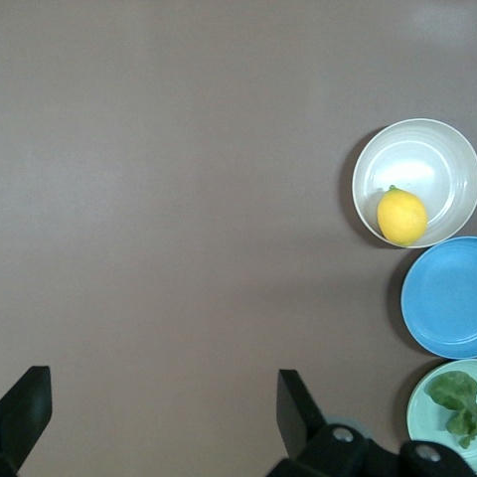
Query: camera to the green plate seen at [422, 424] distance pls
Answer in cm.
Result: 63.4 cm
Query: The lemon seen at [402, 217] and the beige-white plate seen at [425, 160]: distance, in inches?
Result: 4.6 in
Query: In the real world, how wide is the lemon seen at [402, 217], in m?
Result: 0.075 m
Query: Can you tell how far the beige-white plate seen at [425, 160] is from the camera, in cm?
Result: 60.1 cm
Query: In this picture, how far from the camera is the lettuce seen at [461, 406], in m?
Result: 0.612 m
